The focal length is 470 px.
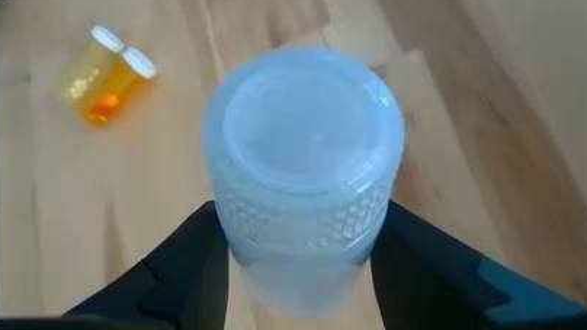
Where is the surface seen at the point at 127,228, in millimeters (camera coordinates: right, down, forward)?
(-118, 45, 326)

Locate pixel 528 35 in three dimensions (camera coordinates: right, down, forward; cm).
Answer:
(12.8, -7.1, 26.4)

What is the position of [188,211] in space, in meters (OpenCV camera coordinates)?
(-0.071, 0.031, 0.313)

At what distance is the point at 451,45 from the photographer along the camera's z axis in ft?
0.910

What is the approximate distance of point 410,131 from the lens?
0.276 m

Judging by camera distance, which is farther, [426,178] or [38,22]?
[38,22]

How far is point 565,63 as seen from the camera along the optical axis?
10.06 inches

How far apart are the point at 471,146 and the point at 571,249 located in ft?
0.222

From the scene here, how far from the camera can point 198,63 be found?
0.335m

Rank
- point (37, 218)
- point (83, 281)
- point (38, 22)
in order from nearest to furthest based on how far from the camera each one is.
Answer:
point (83, 281), point (37, 218), point (38, 22)

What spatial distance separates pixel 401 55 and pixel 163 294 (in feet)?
0.826

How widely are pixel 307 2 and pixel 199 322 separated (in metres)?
0.280

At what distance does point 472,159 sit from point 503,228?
0.128 ft

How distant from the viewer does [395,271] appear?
0.087 metres

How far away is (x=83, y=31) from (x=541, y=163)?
1.152 ft

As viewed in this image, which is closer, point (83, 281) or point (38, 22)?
point (83, 281)

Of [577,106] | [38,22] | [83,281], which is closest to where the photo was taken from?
[577,106]

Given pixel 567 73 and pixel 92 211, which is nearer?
pixel 567 73

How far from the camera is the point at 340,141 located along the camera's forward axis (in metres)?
0.073

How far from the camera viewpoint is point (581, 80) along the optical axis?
0.252 metres

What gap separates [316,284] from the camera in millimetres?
95

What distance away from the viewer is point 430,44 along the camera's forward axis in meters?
0.282

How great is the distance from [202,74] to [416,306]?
28.0 cm
